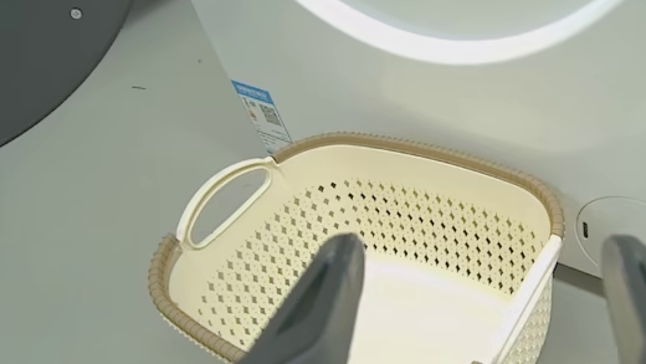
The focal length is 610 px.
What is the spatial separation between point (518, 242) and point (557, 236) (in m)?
0.100

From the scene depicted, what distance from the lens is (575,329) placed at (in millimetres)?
509

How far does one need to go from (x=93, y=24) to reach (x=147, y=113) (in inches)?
21.28

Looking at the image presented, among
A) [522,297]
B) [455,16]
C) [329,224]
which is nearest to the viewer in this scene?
[522,297]

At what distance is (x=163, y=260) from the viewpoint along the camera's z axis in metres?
0.480

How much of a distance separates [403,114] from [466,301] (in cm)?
18.4

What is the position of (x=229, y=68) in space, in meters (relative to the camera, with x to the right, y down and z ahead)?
(-0.092, -0.115, 0.679)

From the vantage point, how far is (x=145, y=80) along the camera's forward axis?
1.153 m

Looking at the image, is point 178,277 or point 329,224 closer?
point 178,277

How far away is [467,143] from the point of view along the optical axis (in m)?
0.510

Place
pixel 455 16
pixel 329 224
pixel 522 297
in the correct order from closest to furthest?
1. pixel 522 297
2. pixel 455 16
3. pixel 329 224

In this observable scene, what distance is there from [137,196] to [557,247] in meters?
0.632

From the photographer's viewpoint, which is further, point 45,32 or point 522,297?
point 45,32

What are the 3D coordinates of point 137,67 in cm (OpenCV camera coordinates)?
(-31.9, -19.9, 120.5)

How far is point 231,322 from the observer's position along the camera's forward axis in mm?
536

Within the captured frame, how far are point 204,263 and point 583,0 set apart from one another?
1.125 feet

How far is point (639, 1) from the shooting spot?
1.123 ft

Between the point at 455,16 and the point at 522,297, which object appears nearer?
the point at 522,297

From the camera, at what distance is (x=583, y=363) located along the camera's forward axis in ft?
1.577

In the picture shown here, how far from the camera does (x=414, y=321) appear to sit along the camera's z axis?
56.6 centimetres

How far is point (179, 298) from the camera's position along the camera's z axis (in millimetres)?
478

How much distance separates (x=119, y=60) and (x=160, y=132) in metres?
0.310

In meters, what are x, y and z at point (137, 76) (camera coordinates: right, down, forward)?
(-0.312, -0.180, 1.178)
